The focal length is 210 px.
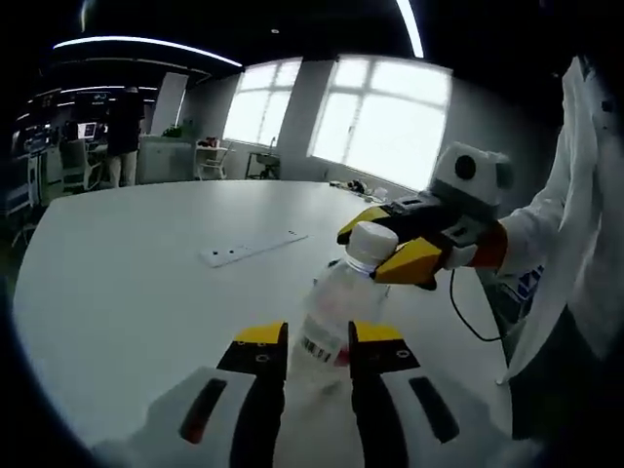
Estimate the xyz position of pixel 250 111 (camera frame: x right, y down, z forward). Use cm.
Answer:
(-137.5, -240.5, 344.5)

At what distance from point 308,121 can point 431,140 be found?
1787mm

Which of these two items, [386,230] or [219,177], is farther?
[219,177]

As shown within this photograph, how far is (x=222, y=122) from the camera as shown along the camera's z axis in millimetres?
3887

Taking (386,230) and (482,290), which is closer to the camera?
(386,230)

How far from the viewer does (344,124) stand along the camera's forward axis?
2.57m

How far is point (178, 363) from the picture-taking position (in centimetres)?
14.3

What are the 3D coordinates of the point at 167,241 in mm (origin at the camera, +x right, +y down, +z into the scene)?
(-303, 19, 330)

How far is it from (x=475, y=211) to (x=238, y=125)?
453.8cm

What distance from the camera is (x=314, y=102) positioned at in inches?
105.58

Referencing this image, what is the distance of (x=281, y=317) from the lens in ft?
0.86

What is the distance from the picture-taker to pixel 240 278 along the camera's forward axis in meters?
0.31

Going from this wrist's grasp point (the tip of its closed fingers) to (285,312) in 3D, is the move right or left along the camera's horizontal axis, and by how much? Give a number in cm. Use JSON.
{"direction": "left", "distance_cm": 4.5}

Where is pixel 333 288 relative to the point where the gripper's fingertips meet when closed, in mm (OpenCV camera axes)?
(13, -12, 12)

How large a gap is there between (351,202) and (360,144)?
5.472ft

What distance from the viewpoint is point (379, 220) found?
0.16 metres

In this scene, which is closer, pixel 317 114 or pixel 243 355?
pixel 243 355

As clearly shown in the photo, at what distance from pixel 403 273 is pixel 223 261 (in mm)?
311

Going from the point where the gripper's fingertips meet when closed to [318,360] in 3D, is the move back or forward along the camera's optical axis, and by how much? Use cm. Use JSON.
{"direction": "forward", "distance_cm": 2.1}

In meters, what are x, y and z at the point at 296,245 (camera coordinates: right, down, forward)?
(-0.052, 0.032, 0.484)

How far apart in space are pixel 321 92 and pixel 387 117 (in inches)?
43.79

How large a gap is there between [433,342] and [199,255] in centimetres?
43.8

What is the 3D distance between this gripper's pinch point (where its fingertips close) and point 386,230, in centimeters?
7.2

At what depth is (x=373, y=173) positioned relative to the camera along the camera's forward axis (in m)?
2.50

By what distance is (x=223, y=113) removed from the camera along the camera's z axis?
383.9 centimetres

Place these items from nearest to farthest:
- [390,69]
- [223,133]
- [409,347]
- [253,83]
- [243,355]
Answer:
[243,355]
[409,347]
[390,69]
[253,83]
[223,133]

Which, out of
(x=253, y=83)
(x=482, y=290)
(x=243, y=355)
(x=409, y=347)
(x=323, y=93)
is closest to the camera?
(x=243, y=355)
